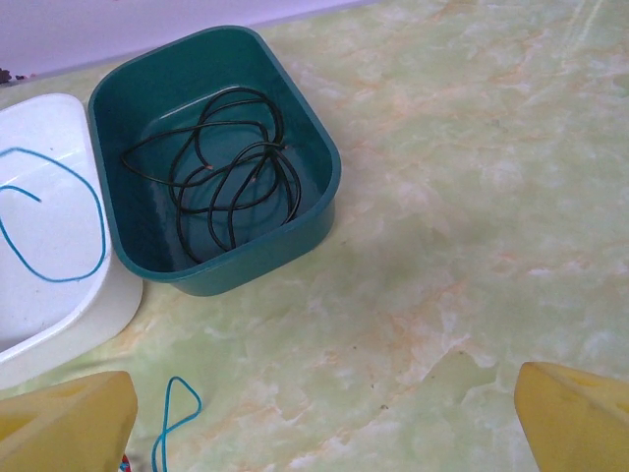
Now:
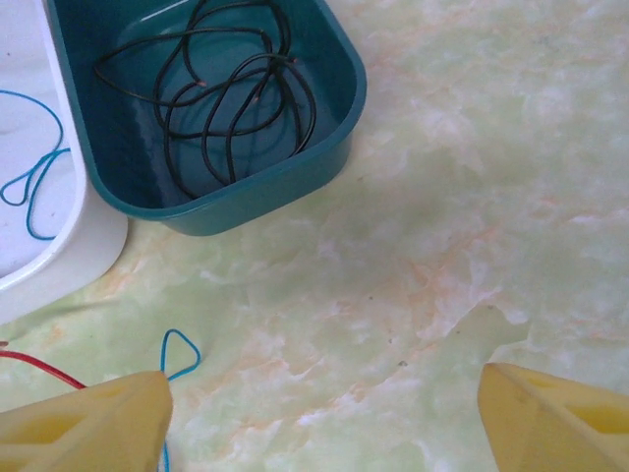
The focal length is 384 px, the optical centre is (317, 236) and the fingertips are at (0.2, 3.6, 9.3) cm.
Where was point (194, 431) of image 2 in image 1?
out of view
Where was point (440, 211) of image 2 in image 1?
[413, 269]
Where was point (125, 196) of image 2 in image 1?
[141, 262]
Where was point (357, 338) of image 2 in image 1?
[343, 385]
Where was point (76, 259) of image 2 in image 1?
[99, 317]
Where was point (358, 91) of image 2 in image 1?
[334, 167]
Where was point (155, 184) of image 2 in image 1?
[167, 252]
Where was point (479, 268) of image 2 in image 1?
[449, 318]
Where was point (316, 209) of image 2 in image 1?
[306, 270]
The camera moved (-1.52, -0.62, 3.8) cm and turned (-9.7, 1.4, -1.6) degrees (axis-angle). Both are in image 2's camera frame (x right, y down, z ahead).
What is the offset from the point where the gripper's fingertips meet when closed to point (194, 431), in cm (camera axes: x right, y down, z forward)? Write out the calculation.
Same point in image 1: out of view, so can't triangulate
Estimated depth ≈ 22.1 cm
Right of the camera = (x − centre x) × depth ÷ focal length = (194 − 317) × 22.1 ÷ 384 = -7.1 cm
Down from the camera = (y − centre y) × depth ÷ focal length = (431 − 236) × 22.1 ÷ 384 = 11.2 cm
Offset = (right, down, depth) − fingertips = (-7.1, 11.2, 22.1) − (0.2, 3.6, 9.3) = (-7.3, 7.6, 12.8) cm
Between the fingers? no
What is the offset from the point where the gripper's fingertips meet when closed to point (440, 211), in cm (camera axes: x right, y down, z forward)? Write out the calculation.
Same point in image 1: (413, 269)
Lens distortion: small
Without the rotation = (413, 269) rotated by (9.7, -1.4, 1.6) degrees = (403, 206)
Disparity in x = 403 − 440 = -37 px
Pixels from centre = 403 − 317 = 86 px
Depth = (focal length × move right − pixels from centre × move ahead) ÷ disparity = (384 × (-1.52) − 86 × 3.8) ÷ (-37) = (-583.68 − 326.8) ÷ (-37) = -910.48 ÷ (-37) = 24.6 cm
Right of the camera = (x − centre x) × depth ÷ focal length = (440 − 317) × 24.6 ÷ 384 = 7.9 cm
Down from the camera = (y − centre y) × depth ÷ focal length = (211 − 236) × 24.6 ÷ 384 = -1.6 cm
Offset = (right, down, depth) − fingertips = (7.9, -1.6, 24.6) − (0.2, 3.6, 9.3) = (7.7, -5.2, 15.3) cm
Between the fingers? no
